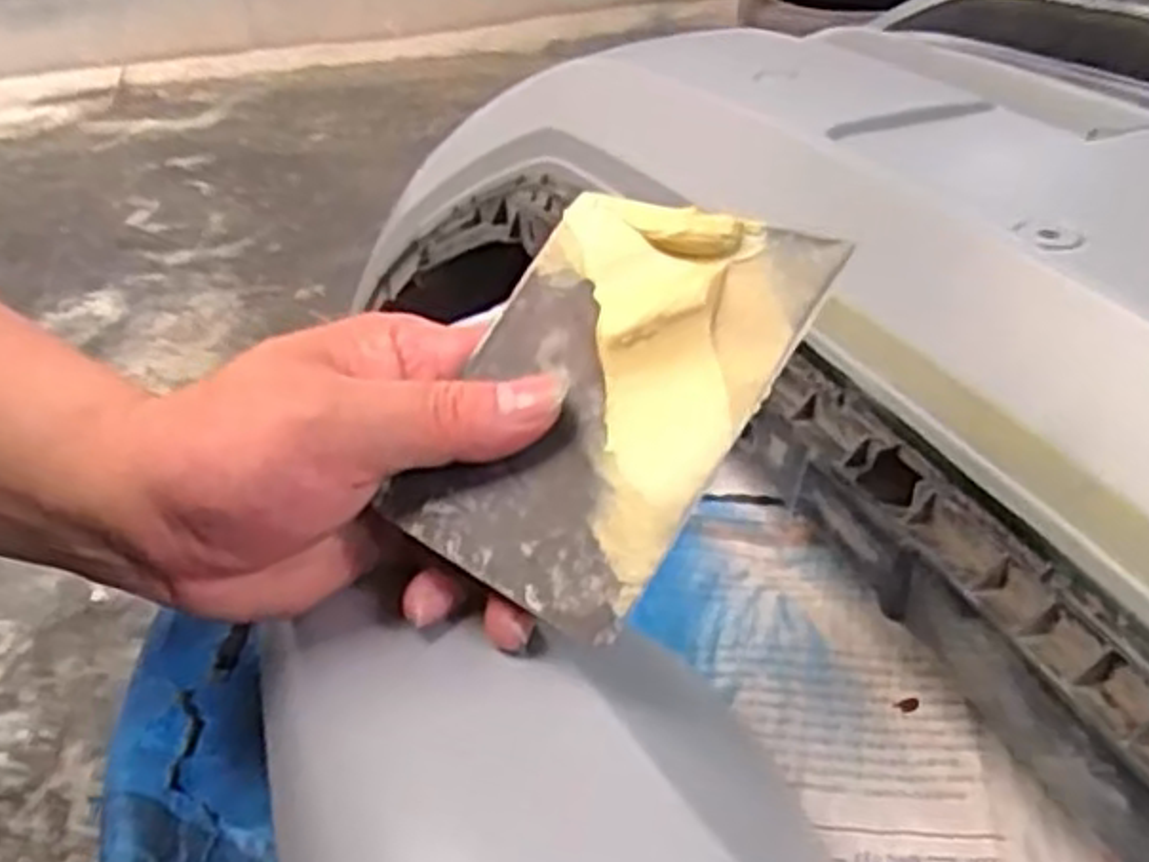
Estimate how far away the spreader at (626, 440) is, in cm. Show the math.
Edges: (724, 212), (487, 589)
Physical span: about 11.4 cm
Span in the image = sqrt((724 - 487)^2 + (589 - 212)^2) = 445 px
Focal length: about 1150 px
Distance from the camera = focal length * physical span / span in the image = 1150 * 11.4 / 445 = 29.5 cm
